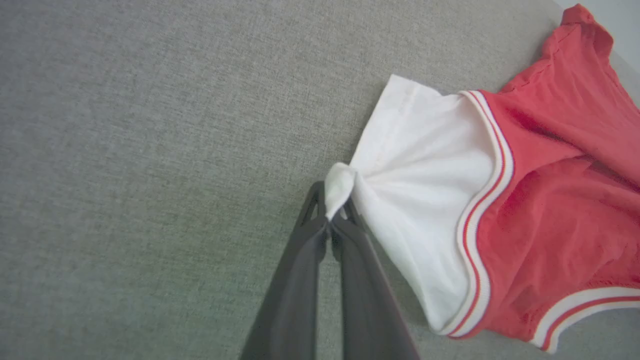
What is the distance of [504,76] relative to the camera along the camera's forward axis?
19.9 centimetres

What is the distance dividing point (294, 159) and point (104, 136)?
87mm

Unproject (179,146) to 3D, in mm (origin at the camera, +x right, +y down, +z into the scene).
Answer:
(-66, -12, 115)

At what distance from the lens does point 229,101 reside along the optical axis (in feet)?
0.412

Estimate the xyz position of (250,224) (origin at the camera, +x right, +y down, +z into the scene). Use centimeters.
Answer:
(-3.3, 2.6, 11.9)

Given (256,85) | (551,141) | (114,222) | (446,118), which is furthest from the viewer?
(551,141)

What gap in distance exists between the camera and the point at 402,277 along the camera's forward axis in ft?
0.468

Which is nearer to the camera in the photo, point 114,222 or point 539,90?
point 114,222

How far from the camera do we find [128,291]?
0.102 metres

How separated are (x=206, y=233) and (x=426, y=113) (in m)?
0.146

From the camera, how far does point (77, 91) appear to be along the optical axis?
10.7 cm

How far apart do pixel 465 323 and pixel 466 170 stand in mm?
89

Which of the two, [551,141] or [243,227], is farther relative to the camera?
[551,141]

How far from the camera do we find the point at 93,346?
0.315 ft

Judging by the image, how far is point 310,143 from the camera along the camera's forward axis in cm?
13.5

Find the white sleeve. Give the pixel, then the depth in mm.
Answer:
(420, 200), 141 mm

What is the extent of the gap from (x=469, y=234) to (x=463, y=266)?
2.0 centimetres

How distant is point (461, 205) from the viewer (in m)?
0.150
